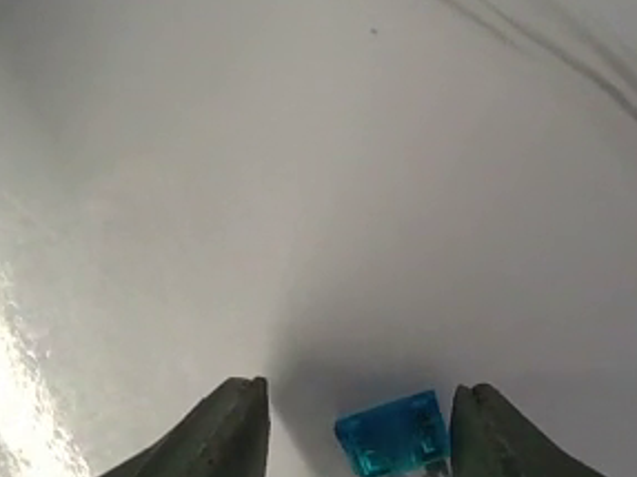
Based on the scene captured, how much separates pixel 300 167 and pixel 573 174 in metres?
0.047

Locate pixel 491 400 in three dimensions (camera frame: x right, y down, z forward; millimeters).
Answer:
(26, 24, 128)

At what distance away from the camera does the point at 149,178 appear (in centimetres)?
15.7

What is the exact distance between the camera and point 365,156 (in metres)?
0.152

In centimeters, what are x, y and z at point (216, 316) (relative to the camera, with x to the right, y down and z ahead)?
(-1.8, 1.4, 15.8)

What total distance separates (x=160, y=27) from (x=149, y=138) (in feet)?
0.062

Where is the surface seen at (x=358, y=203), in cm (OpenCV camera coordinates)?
(0.7, -0.6, 15.3)

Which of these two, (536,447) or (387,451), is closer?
(536,447)

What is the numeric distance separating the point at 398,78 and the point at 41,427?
9.2 centimetres

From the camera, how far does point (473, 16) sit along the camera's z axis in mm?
148

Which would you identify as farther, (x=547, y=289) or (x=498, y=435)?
(x=547, y=289)

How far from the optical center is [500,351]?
152mm

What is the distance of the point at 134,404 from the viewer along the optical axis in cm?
16.2

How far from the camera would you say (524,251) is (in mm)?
150

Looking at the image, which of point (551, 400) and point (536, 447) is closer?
point (536, 447)

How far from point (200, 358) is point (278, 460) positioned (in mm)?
24

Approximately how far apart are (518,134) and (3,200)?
0.092 m

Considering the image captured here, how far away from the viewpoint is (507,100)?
0.148m

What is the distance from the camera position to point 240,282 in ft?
0.515

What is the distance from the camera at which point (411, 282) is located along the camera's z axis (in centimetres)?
15.3
